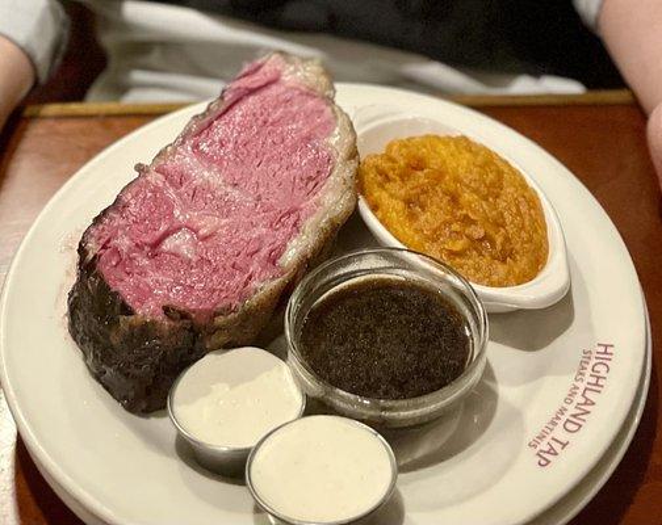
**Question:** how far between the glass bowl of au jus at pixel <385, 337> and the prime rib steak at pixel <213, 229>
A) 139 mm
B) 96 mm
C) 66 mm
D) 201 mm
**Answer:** B

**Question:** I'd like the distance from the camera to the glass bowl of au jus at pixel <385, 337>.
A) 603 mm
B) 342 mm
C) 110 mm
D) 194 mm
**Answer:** A

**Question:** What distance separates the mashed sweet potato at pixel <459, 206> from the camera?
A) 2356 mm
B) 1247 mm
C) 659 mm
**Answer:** C

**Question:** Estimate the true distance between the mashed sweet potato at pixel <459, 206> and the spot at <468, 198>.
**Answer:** 6 mm

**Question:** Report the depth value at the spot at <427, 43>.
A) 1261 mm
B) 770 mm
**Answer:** B

